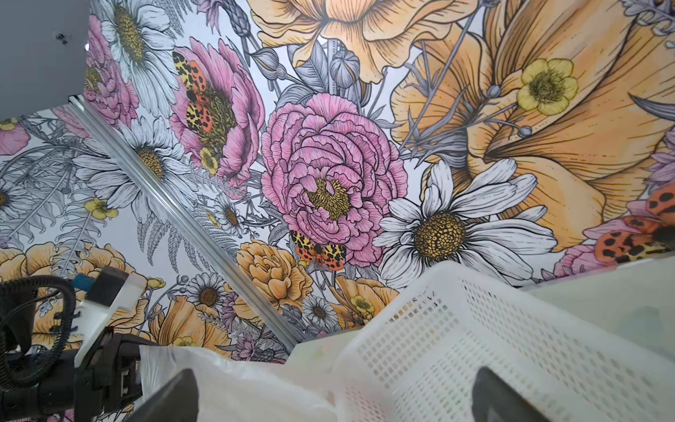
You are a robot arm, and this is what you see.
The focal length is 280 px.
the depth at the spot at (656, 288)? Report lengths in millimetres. It's roughly 323 millimetres from the lens.
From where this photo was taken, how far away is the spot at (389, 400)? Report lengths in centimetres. Around 44.5 centimetres.
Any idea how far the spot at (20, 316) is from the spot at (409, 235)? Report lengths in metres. About 0.532 metres, straight-line.
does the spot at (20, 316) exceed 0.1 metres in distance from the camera Yes.
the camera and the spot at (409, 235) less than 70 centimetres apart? Yes.
